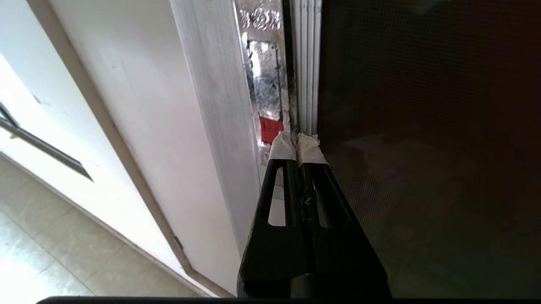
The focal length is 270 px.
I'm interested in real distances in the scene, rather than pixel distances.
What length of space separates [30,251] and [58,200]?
390 mm

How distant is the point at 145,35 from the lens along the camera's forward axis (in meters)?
0.456

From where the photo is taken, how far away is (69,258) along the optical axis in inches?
65.26

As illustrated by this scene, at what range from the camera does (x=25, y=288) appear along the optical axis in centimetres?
156.6

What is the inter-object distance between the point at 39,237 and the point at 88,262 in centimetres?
49.4

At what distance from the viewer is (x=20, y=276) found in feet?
5.322

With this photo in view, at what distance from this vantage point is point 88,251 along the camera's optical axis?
65.84 inches

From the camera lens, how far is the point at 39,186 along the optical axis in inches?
84.15

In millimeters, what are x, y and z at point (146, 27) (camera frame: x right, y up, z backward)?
(-201, 203, -441)

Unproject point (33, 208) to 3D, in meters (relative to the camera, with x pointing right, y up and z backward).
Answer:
(-1.743, -0.412, -1.989)

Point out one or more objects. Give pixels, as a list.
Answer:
- shiny latch plate (263, 84)
- red latch (271, 129)

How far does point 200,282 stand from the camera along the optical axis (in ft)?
4.191

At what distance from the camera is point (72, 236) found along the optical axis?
1.769 metres
